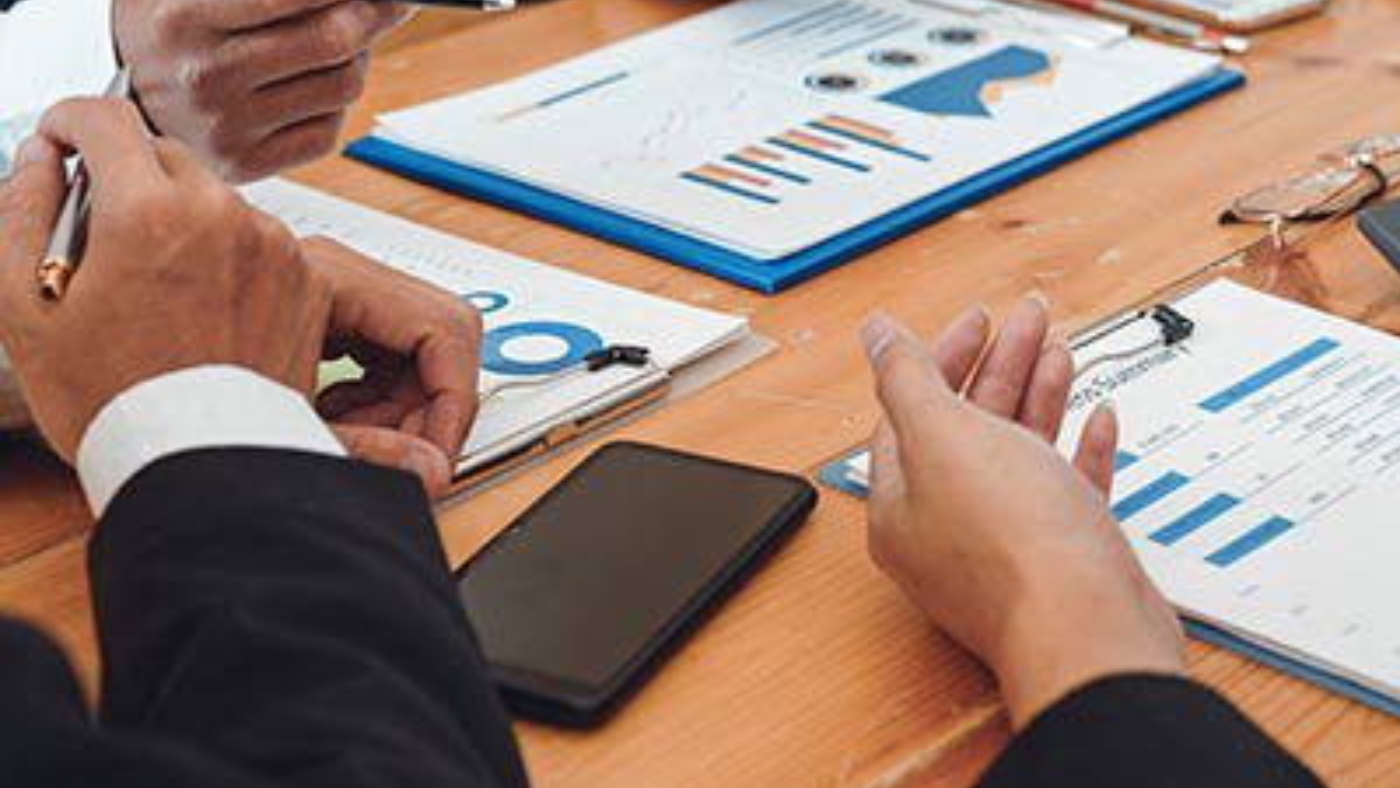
the black smartphone at (617, 572) camera range = 111 centimeters
depth at the blue clipboard at (803, 257) = 133 centimeters
the document with charts at (796, 113) z-depth = 145 centimeters
nearer item, the surface at (701, 457) vs the surface at (414, 747) = the surface at (414, 747)
